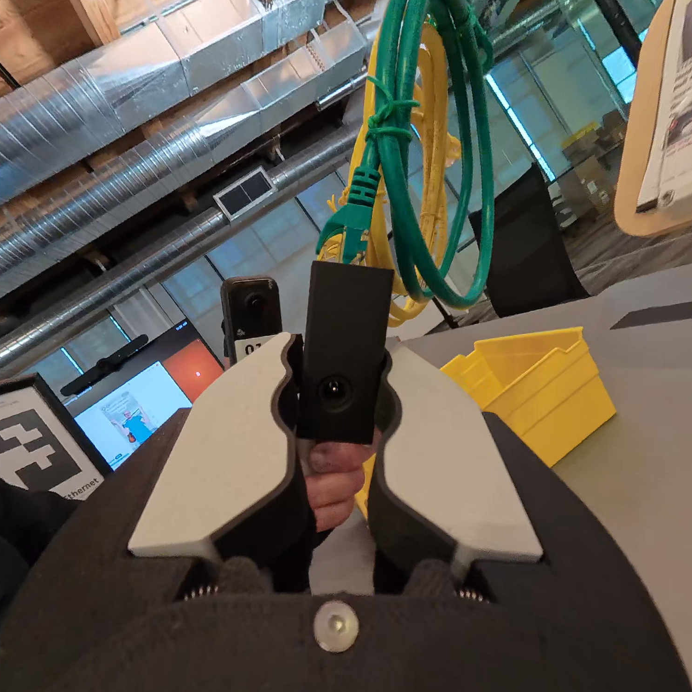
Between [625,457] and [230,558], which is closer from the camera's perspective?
[230,558]

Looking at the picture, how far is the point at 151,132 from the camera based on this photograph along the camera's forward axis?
3.166 meters

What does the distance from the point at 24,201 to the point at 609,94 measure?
22.255 ft

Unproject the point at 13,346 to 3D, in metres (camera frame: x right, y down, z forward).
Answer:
(-3.593, 0.025, 3.924)

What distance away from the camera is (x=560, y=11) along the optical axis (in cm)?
523.6

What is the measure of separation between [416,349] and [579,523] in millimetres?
1432

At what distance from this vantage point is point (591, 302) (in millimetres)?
750

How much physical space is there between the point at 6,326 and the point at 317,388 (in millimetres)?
5423

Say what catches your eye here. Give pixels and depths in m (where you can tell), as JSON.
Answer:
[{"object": "black switch", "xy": [345, 310], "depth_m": 0.109}, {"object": "coiled green cord", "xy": [434, 142]}, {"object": "grey table", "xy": [660, 503], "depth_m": 0.278}, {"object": "yellow bin", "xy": [540, 387], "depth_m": 0.374}, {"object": "framed marker sign", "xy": [0, 441], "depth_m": 0.615}]

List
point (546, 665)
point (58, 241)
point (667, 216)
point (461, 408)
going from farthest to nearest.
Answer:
point (58, 241), point (667, 216), point (461, 408), point (546, 665)

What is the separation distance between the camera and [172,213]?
14.782 feet

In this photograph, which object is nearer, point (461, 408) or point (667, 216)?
point (461, 408)

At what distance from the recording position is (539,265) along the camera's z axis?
125.6cm

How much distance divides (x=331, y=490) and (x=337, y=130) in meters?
5.306

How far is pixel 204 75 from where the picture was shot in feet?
8.648

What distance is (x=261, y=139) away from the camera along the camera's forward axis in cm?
421.6

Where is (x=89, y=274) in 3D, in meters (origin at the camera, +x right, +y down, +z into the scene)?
(-2.947, -0.795, 4.260)

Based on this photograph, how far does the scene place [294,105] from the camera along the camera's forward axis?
3.490 metres
